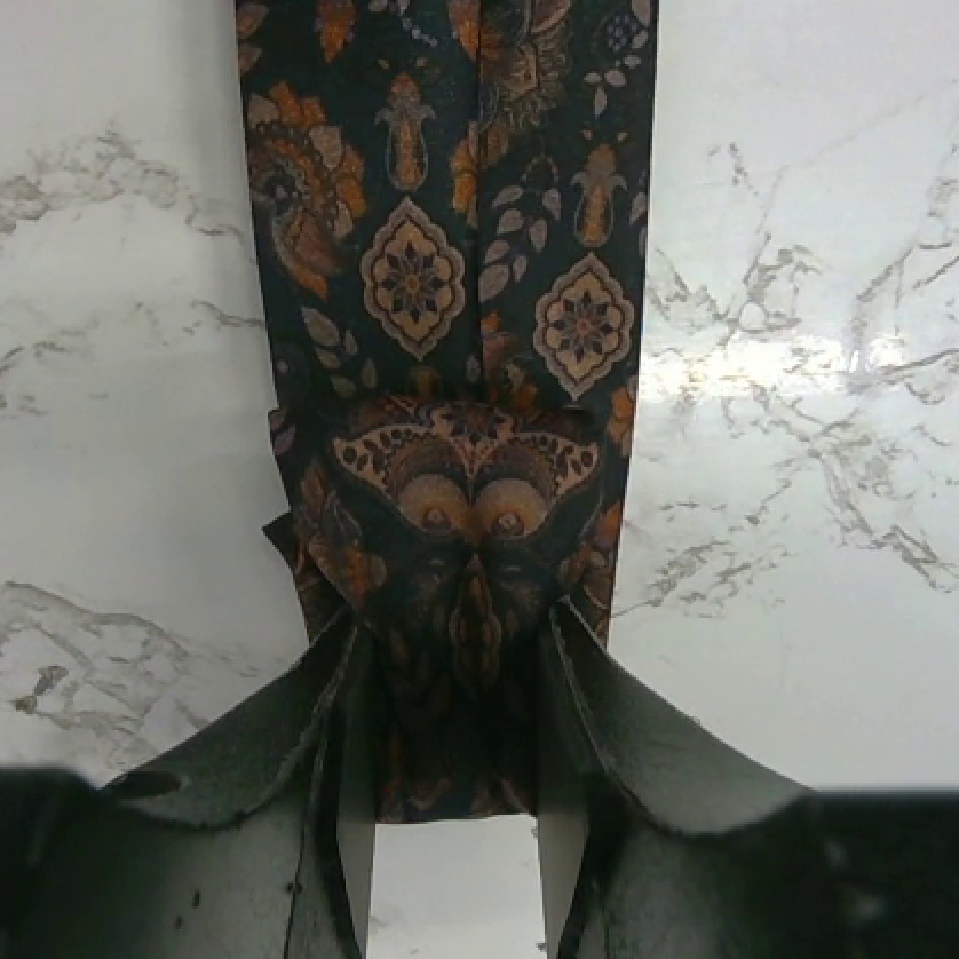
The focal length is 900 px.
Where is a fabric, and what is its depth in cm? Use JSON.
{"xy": [447, 99], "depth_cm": 12.4}
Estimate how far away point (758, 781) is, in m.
0.074
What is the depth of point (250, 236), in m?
0.137
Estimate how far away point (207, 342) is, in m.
0.143
